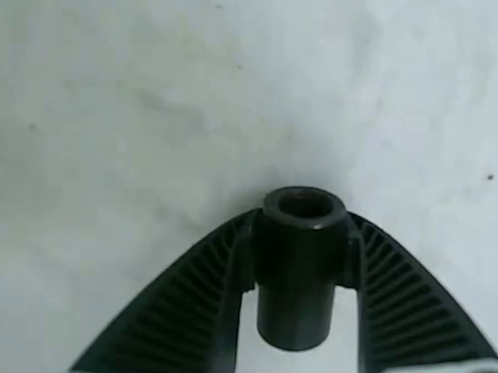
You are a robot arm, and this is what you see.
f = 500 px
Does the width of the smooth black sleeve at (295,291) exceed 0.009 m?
yes

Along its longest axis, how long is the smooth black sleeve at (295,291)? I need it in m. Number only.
0.041

